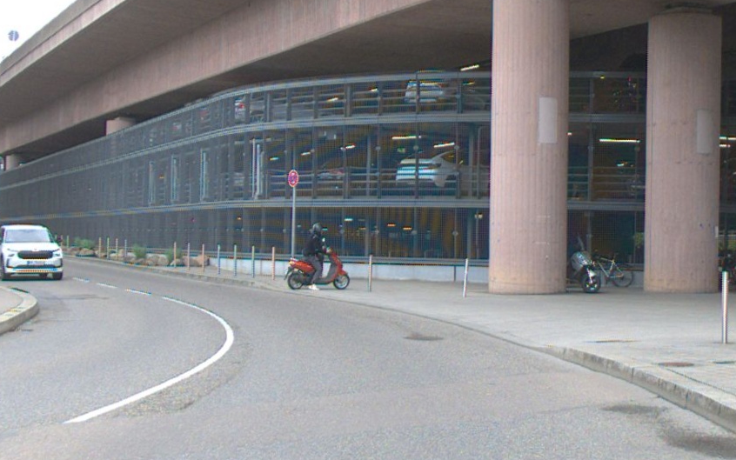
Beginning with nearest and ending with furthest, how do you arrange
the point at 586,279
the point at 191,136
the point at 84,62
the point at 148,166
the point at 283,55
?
1. the point at 586,279
2. the point at 283,55
3. the point at 191,136
4. the point at 148,166
5. the point at 84,62

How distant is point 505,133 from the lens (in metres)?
35.7

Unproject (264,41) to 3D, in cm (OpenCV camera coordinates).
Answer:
(-395, -686, 5380)

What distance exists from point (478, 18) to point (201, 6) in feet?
58.9

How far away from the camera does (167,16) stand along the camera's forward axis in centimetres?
5953

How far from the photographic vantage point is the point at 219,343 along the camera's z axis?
68.6 feet

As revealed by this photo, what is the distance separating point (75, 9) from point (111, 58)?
5822 mm

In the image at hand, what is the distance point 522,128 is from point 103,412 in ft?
81.5

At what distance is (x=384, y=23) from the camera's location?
44.0 metres

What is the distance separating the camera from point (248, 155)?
5110cm

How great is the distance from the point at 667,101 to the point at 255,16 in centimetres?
2201

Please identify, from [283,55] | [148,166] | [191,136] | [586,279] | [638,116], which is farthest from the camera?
[148,166]

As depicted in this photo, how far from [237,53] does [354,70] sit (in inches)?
207

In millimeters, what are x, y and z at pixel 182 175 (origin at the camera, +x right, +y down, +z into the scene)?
(-7776, -2208, 59587)

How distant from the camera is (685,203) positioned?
122ft

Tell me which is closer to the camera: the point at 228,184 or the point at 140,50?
the point at 228,184

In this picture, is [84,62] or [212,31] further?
[84,62]

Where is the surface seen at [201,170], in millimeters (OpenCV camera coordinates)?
(-6687, -2305, 56909)

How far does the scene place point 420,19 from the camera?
4280 cm

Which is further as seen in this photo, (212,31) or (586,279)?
(212,31)

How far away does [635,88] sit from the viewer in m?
43.3

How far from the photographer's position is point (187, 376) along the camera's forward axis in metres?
15.1

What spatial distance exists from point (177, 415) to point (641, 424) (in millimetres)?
3777
